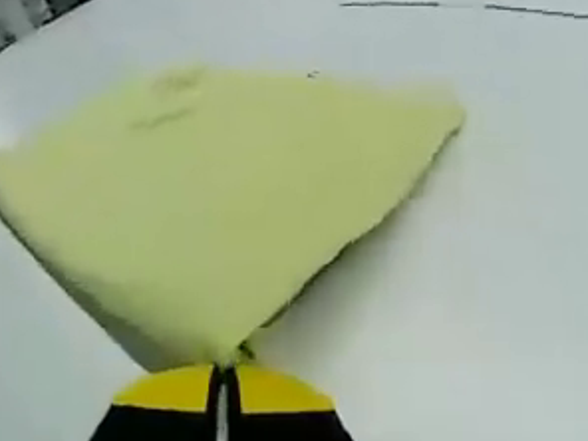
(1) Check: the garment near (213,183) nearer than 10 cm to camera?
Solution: Nope
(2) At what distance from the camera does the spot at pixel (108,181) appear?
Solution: Maybe 25.5 cm.
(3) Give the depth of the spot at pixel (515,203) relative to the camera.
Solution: The camera is 17.5 cm from the spot at pixel (515,203).
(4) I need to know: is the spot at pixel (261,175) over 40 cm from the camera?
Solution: Nope
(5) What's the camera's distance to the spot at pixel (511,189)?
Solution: Depth: 18.1 cm.
